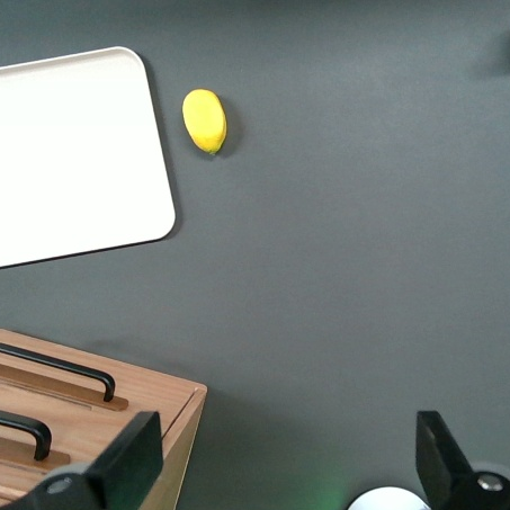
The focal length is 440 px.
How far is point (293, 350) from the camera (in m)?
0.66
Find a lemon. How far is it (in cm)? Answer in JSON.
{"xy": [205, 118], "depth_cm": 57.4}
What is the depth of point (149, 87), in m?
0.60
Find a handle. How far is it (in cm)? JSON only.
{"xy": [9, 349], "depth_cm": 52.9}
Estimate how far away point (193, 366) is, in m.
0.65
